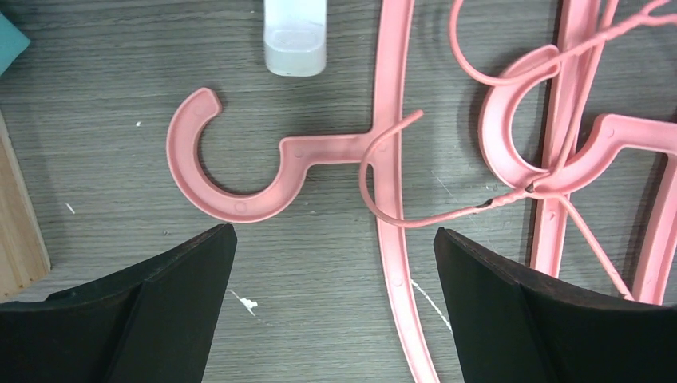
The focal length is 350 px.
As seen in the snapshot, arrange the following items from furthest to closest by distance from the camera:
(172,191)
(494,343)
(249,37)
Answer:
(172,191) → (249,37) → (494,343)

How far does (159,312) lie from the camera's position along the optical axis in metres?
0.089

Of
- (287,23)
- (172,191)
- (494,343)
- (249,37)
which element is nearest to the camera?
(494,343)

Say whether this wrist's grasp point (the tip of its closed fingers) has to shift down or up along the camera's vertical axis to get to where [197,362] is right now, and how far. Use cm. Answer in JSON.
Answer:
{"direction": "down", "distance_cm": 3.8}

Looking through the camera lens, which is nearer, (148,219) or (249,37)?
(249,37)

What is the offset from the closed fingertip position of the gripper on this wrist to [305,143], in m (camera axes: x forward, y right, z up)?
(0.043, -0.016, 0.046)

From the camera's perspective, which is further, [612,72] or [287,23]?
[612,72]

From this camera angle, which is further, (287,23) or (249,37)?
(249,37)

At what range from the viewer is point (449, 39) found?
177 mm

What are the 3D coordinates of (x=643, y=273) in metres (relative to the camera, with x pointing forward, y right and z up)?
(0.211, 0.188, -0.049)

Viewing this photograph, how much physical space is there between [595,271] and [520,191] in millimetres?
94

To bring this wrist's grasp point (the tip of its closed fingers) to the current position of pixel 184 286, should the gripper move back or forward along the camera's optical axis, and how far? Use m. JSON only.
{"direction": "back", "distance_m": 0.047}

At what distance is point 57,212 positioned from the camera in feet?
0.674

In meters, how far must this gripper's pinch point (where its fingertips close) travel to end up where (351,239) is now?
0.065

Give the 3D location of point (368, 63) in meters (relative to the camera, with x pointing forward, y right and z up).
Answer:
(0.185, 0.016, 0.070)

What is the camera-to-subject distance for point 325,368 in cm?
23.8

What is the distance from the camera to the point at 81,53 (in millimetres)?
182

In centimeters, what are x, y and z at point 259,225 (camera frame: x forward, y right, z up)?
(21.0, -4.8, -1.9)

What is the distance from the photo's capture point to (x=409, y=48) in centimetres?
18.3

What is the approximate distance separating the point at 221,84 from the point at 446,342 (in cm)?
21.6

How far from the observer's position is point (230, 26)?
0.588 feet

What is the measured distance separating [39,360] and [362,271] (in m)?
0.176

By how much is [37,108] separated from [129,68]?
5.8 centimetres

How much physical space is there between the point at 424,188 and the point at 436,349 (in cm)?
11.5

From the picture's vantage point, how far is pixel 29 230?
20.1 centimetres

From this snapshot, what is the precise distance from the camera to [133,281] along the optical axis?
85 millimetres

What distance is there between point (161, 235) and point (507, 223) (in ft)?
0.697
